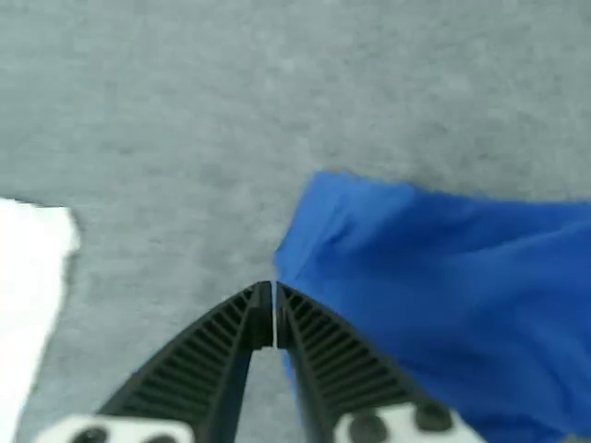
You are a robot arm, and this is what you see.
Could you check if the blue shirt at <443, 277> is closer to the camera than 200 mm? no
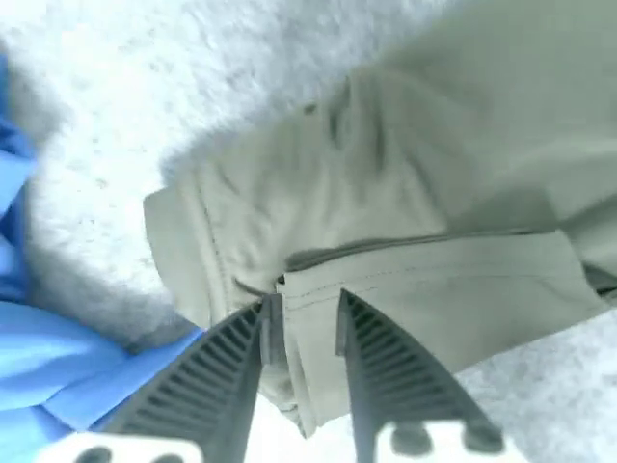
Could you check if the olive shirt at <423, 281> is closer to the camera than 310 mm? yes
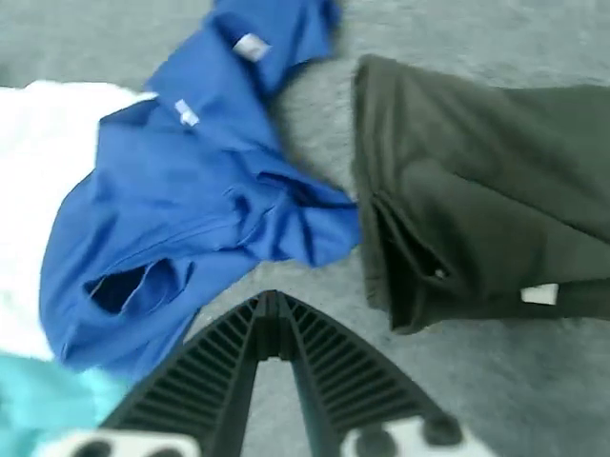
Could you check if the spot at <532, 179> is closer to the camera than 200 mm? no
